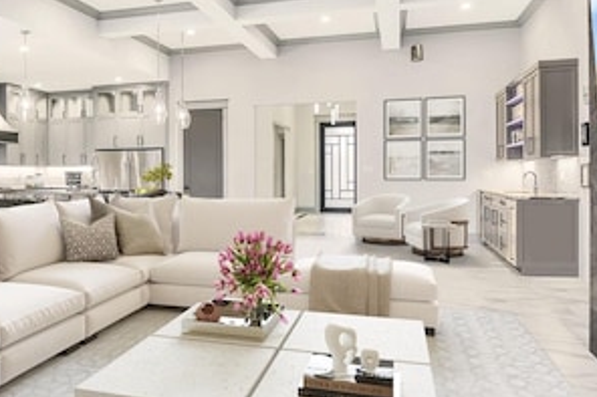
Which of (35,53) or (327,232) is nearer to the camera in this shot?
(35,53)

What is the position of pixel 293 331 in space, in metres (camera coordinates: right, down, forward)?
(-0.04, 0.62, 2.84)

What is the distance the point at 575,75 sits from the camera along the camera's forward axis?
20.4 ft

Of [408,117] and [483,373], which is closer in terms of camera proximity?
[483,373]

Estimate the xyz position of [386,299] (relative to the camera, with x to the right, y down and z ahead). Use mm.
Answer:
(523, 626, 3938)

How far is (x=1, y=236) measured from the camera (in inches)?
140

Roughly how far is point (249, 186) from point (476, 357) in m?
6.42

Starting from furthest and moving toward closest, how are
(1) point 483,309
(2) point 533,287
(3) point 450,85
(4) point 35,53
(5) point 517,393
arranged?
(3) point 450,85 → (4) point 35,53 → (2) point 533,287 → (1) point 483,309 → (5) point 517,393

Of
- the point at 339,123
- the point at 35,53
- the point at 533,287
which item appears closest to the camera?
the point at 533,287

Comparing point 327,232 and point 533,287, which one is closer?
point 533,287

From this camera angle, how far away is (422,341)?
2.78 meters

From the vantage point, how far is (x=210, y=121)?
980cm

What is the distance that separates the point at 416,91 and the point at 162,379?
7.63m

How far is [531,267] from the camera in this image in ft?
20.6

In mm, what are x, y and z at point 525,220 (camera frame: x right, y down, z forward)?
(2159, 188, 6270)

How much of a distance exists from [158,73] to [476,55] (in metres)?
4.81

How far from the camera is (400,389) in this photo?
7.08 ft

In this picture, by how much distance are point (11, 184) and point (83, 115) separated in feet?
5.94

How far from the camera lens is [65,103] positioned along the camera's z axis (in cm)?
998

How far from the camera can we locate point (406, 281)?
4.01 metres

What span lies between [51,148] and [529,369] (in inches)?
349

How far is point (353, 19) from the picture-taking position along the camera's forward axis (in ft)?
25.9

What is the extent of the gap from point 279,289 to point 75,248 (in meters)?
2.03
